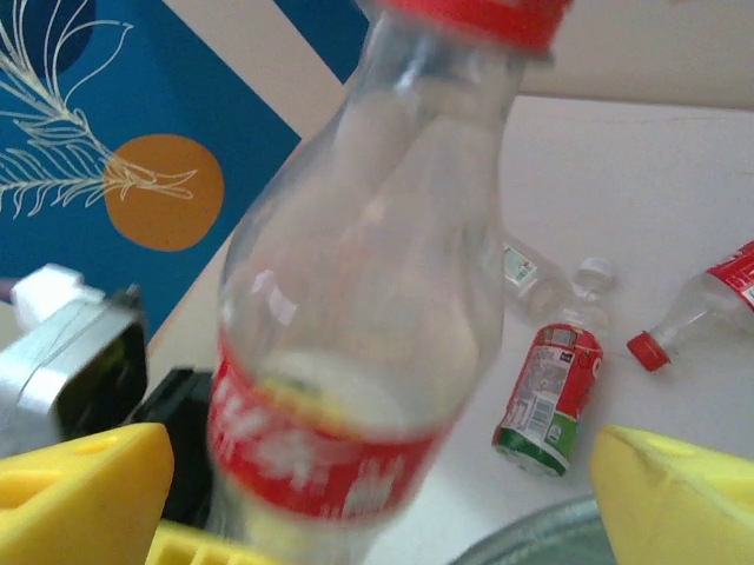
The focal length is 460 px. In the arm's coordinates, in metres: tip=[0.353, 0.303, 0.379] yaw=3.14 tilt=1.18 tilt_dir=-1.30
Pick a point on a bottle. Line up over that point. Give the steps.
Bottle: pixel (715, 300)
Going straight down, the gripper lands at: (527, 513)
Error right in the image ≈ 0.105 m
Error up in the image ≈ 0.168 m
Image right, in the arm's axes = (cos(yaw), sin(yaw)) = (cos(3.14), sin(3.14)) = (-1.000, 0.002)
Image up, in the arm's axes = (-sin(yaw), cos(yaw)) = (-0.002, -1.000)
Move = error right * image right + error up * image up = 0.105 * (-1.000, 0.002) + 0.168 * (-0.002, -1.000) = (-0.105, -0.168) m
Target = tip + move = (0.353, 0.303) + (-0.105, -0.168) = (0.248, 0.135) m
Distance to move = sqrt((-0.105)^2 + (-0.168)^2) = 0.198 m
Lined up already (within 0.02 m)? 0.198 >= 0.02, so no
